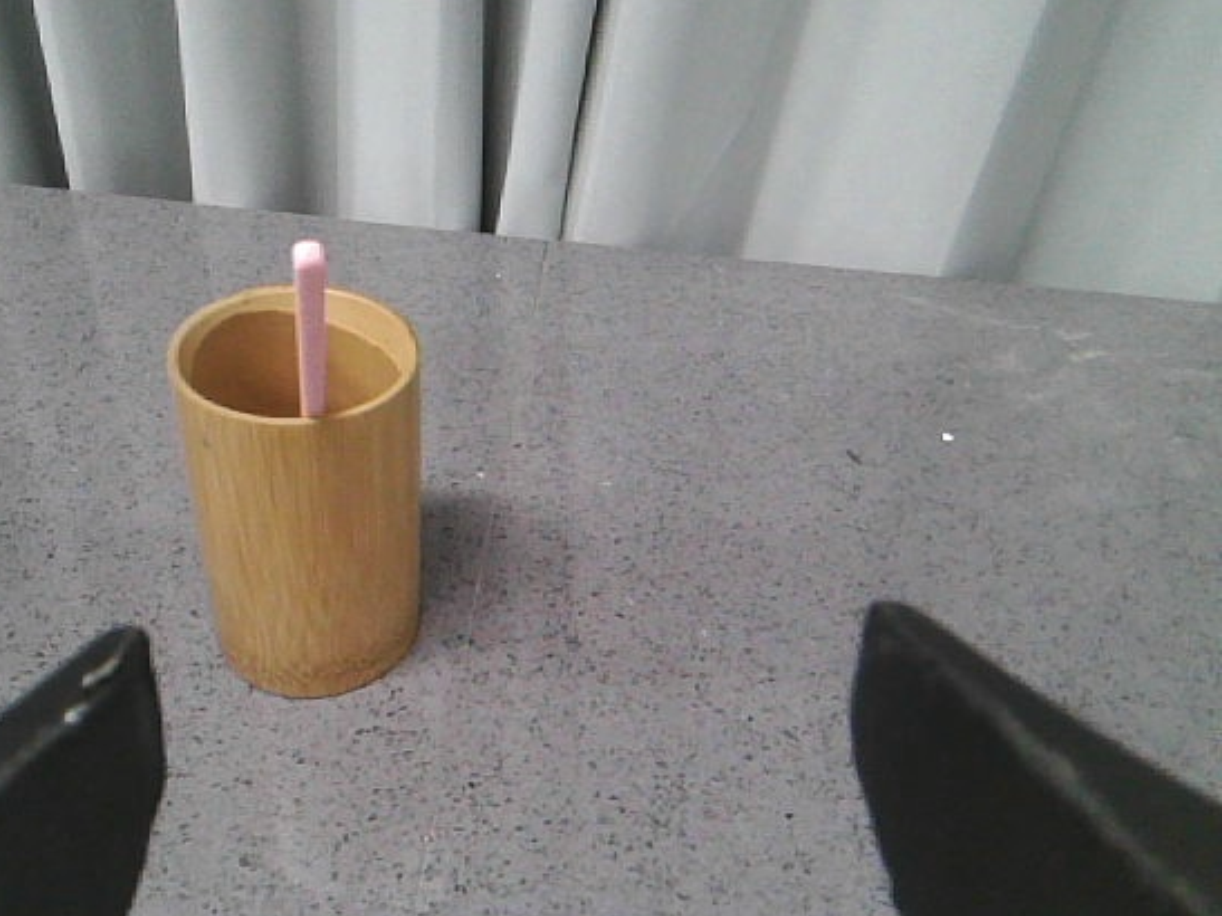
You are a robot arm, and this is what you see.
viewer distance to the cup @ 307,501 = 34.4 cm.
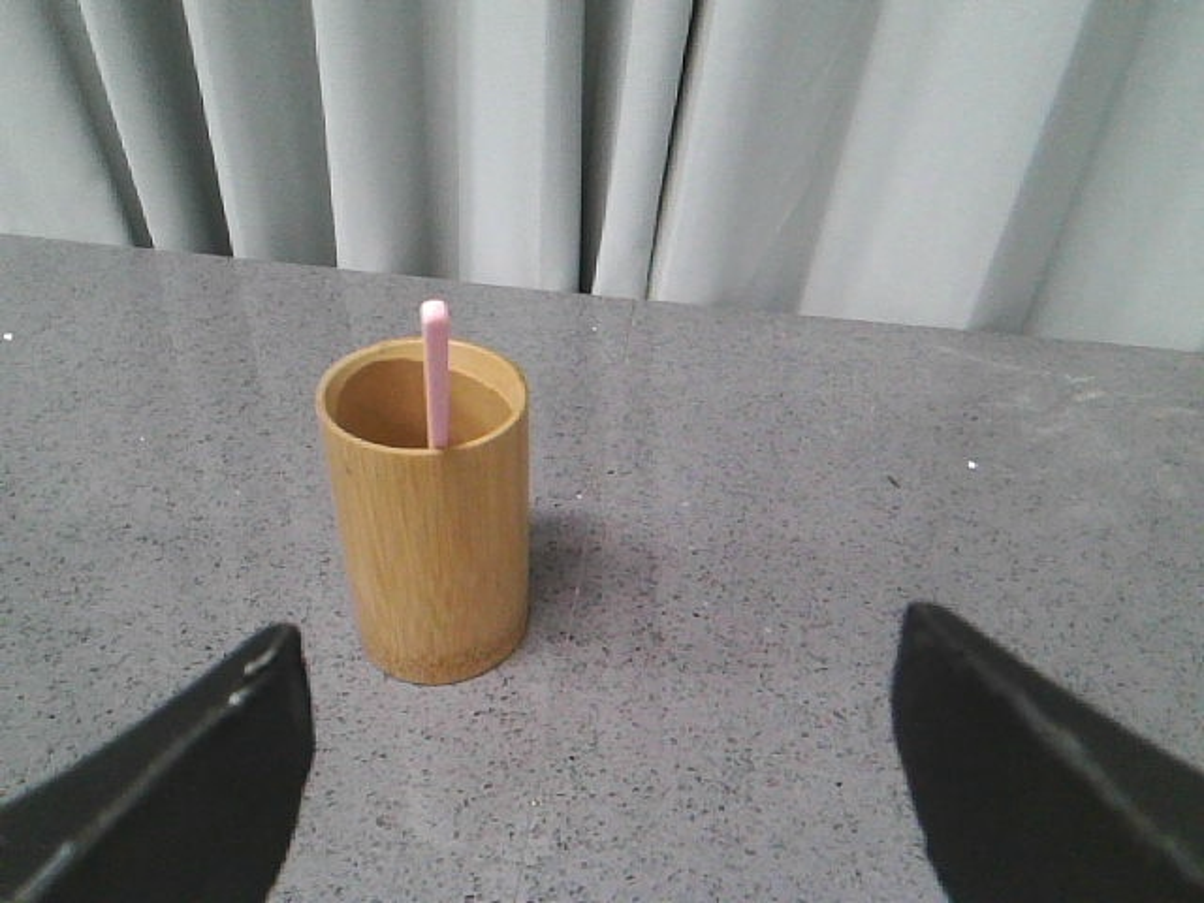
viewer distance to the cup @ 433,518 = 34.4 cm.
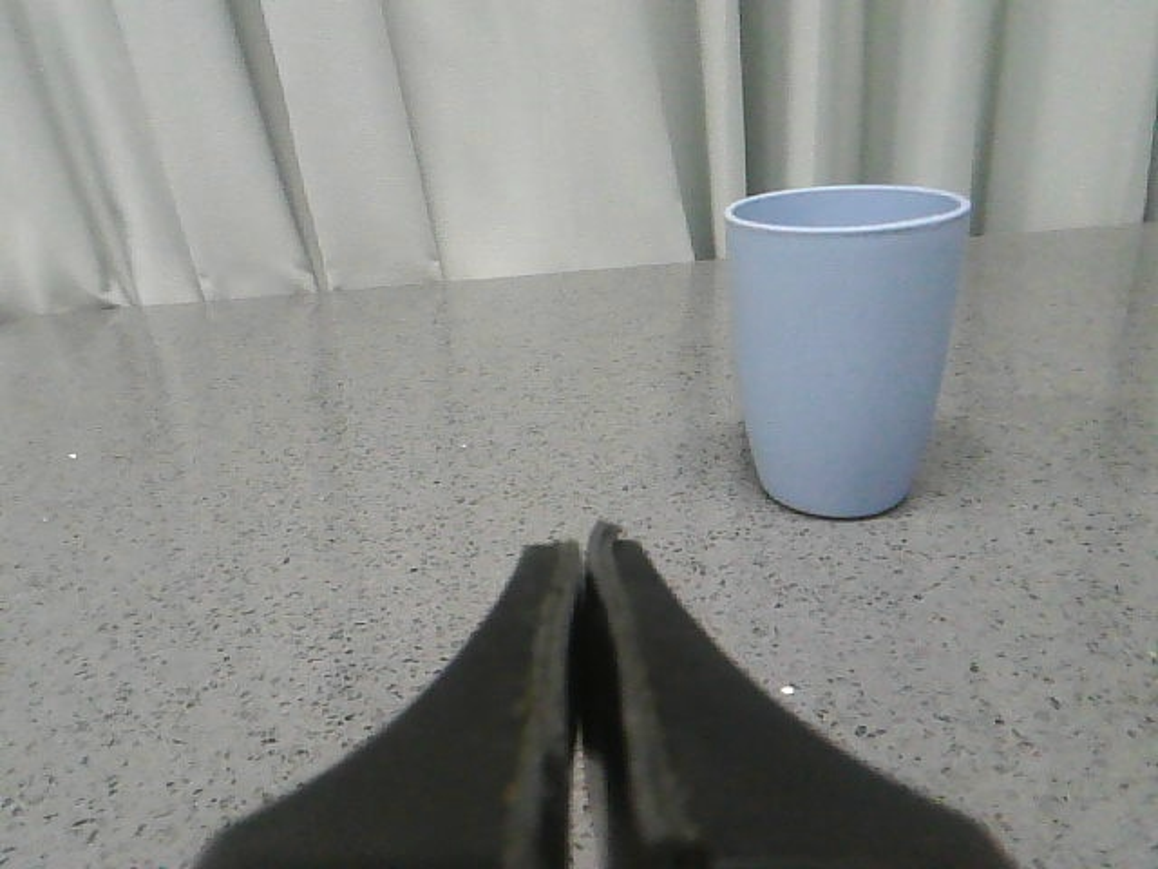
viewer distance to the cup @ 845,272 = 26.5 cm.
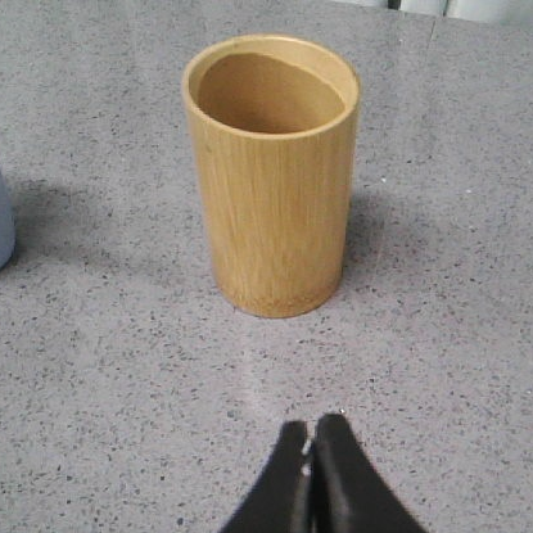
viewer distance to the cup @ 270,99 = 33.3 cm.
